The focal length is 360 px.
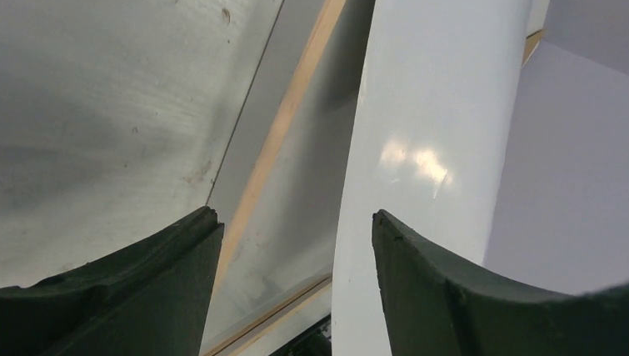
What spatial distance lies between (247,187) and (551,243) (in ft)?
2.75

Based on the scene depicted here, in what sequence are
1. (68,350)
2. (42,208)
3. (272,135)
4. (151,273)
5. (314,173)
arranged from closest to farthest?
(68,350) < (151,273) < (42,208) < (272,135) < (314,173)

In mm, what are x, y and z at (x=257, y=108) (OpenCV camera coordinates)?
(-28, -34, 179)

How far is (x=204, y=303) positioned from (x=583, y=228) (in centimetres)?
89.7

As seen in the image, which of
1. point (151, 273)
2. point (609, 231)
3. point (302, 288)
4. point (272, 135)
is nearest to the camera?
point (151, 273)

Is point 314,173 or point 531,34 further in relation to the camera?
point 531,34

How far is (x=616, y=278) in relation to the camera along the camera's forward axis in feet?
2.46

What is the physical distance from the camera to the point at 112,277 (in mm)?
75

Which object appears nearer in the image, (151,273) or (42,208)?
(151,273)

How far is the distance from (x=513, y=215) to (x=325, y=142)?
731mm

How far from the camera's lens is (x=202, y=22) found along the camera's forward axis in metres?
0.13

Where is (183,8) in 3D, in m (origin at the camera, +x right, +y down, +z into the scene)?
(-0.046, -0.060, 0.125)

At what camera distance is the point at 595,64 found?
0.77 meters

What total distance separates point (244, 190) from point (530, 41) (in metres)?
0.68

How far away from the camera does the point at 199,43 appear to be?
0.455 feet

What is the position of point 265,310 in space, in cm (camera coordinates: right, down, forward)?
(-5.4, 14.6, 39.8)

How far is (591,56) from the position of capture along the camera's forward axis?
75.9 centimetres

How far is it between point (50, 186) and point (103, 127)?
2.8 centimetres

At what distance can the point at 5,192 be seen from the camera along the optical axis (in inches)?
4.55

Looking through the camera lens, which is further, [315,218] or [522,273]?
[522,273]

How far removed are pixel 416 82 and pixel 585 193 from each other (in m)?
0.75

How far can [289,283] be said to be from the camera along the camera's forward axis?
0.41 meters

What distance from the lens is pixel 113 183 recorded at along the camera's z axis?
0.480 ft
